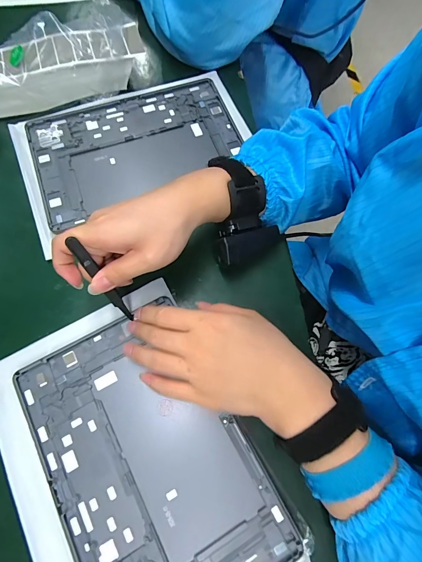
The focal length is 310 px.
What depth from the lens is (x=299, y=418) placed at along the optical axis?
216mm

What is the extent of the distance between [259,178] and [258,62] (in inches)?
17.59

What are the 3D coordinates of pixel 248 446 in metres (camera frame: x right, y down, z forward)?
(0.034, 0.151, 0.281)

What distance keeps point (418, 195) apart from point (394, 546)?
21.7cm

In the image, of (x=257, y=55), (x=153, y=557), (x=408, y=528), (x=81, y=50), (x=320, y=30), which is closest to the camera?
(x=408, y=528)

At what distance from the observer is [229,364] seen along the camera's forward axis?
0.769 feet

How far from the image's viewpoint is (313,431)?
0.214m

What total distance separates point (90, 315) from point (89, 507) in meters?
0.170

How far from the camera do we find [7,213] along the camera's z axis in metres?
0.360

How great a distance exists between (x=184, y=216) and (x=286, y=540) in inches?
11.36

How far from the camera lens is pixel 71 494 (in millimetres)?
268

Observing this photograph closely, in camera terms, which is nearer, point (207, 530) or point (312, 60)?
point (207, 530)

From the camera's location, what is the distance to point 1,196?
37.0cm

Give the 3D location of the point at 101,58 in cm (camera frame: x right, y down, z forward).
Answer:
(-13.7, -27.9, 38.7)

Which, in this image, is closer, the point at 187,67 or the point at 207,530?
the point at 207,530

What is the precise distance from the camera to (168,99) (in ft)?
1.394

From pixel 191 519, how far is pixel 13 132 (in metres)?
0.475

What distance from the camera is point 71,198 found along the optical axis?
36.9 cm

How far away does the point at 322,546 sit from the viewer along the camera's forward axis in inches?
10.27

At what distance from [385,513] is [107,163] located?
0.427 m

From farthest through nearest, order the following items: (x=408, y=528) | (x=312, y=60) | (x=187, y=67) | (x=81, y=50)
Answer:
(x=312, y=60), (x=187, y=67), (x=81, y=50), (x=408, y=528)

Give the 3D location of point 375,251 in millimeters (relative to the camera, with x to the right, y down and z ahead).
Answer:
(115, -20, 217)

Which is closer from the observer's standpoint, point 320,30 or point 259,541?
point 259,541
